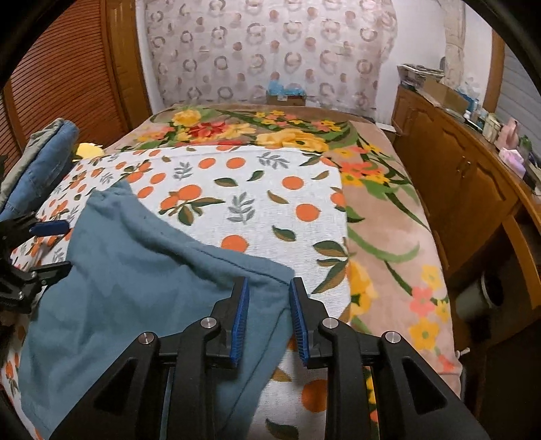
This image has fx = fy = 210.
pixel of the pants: <135, 271>
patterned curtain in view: yes
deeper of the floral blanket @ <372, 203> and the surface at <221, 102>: the surface at <221, 102>
